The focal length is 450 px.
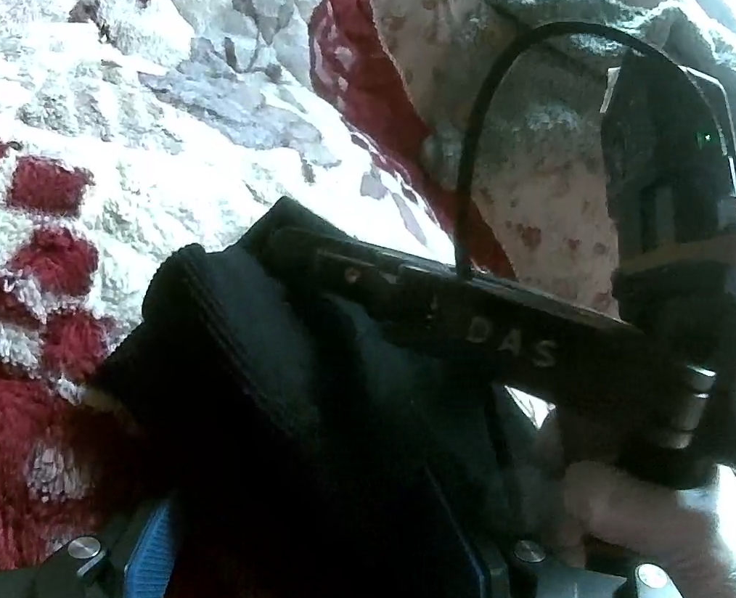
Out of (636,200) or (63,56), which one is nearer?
(636,200)

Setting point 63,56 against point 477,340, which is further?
point 63,56

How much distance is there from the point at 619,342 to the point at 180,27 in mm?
280

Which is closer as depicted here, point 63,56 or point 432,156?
point 63,56

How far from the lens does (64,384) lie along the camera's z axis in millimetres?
91

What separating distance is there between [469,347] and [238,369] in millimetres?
51

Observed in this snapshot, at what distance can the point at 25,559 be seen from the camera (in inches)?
2.55

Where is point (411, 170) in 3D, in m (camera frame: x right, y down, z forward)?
(0.044, -0.123, 0.413)

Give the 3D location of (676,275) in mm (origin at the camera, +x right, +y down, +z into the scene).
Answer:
(76, -8, 91)

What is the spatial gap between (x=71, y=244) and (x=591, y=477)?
16.5 cm

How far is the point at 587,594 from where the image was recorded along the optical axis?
64 mm

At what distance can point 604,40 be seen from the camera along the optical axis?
40.0 centimetres

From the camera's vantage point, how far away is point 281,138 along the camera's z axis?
239 millimetres

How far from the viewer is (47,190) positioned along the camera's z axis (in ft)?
0.376

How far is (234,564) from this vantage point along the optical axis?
0.096 metres

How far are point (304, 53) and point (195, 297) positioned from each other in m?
0.324

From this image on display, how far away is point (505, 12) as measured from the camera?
43.0 cm

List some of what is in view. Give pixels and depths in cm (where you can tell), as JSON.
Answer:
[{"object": "black pants", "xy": [296, 391]}, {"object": "thin black cable", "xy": [477, 123]}, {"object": "grey-green knitted cloth", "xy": [586, 6]}, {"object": "pale flowered cover", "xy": [550, 202], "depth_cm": 46.6}]
